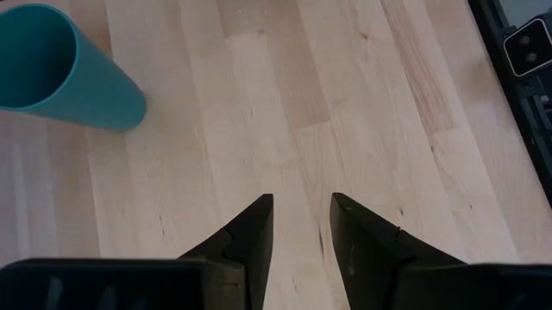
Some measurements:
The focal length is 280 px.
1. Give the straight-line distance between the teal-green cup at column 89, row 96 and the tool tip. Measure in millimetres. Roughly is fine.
around 214 mm
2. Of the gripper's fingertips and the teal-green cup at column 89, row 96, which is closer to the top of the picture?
the teal-green cup at column 89, row 96
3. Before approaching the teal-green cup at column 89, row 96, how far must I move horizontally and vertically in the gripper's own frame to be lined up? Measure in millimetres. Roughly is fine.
166 mm to the left and 26 mm up
